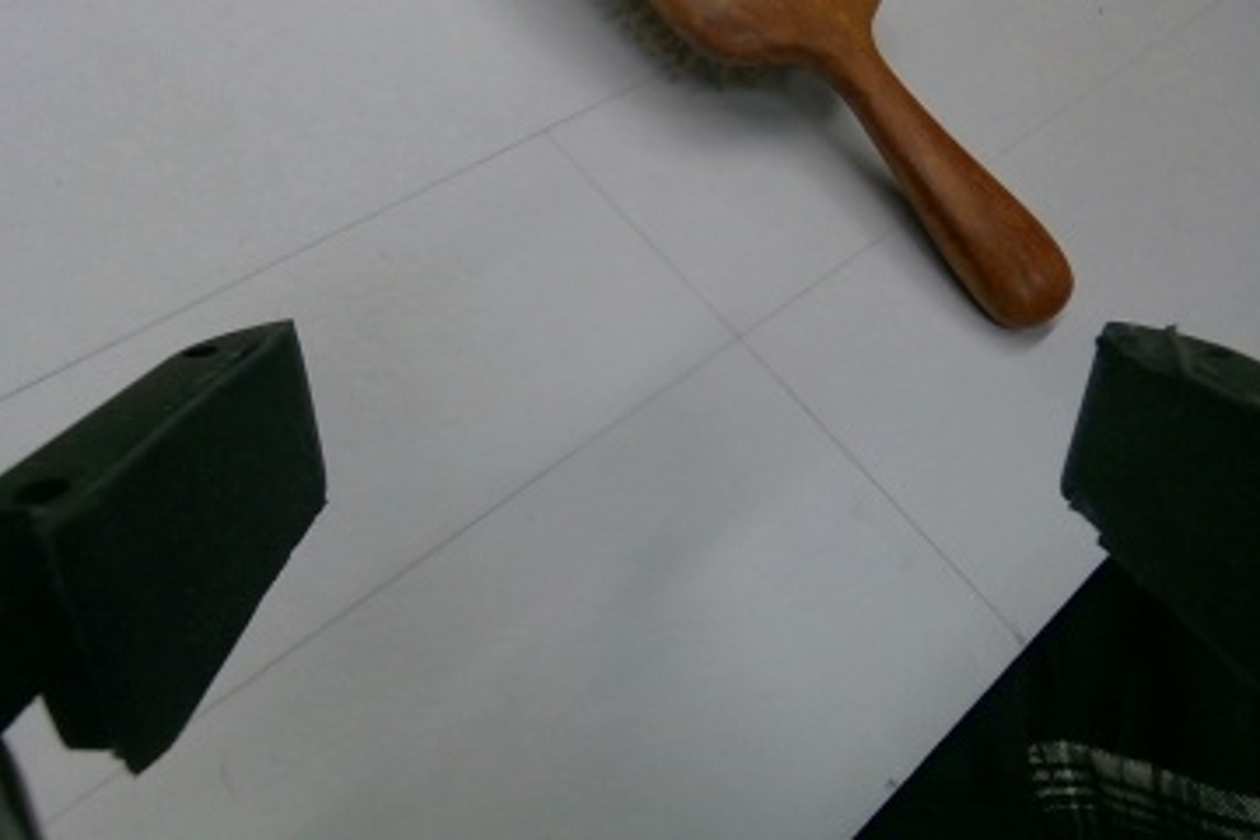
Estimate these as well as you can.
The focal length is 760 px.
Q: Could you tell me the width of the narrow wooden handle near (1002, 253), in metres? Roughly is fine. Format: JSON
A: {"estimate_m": 0.02}
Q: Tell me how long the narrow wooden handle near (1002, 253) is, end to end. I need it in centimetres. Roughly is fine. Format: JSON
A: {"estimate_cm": 10}
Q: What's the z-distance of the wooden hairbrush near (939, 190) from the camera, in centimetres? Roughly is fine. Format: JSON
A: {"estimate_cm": 22}
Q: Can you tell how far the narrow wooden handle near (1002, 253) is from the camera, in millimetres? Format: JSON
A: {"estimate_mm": 218}
